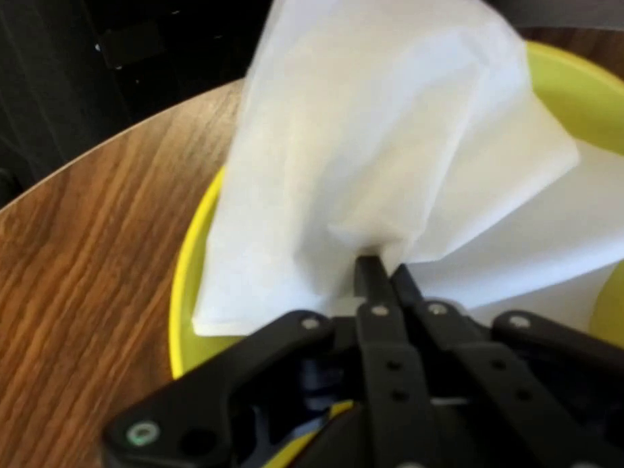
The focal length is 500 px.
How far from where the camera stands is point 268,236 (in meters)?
0.16

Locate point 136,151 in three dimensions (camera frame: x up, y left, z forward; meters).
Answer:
(0.034, 0.072, 0.201)

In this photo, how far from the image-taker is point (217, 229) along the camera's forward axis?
0.15 m

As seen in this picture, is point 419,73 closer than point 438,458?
No

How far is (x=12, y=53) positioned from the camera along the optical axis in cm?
114.4

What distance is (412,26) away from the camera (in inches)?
5.89

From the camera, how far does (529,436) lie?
0.08 m

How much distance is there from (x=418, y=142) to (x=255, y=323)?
7.8cm

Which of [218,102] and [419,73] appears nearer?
[419,73]

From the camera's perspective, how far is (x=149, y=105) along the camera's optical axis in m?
1.18

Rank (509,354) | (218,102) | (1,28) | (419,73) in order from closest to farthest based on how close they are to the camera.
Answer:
(509,354) → (419,73) → (218,102) → (1,28)

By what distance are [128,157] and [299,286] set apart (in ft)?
0.31

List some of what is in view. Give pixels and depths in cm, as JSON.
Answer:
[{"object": "towel", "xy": [365, 128], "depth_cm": 15.4}]

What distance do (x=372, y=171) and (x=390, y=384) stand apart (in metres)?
0.08

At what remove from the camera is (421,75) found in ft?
0.51

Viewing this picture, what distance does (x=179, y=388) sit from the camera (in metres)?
0.10

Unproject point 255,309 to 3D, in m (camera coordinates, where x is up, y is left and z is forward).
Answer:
(-0.025, 0.018, 0.160)

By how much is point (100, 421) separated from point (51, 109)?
1.16 meters
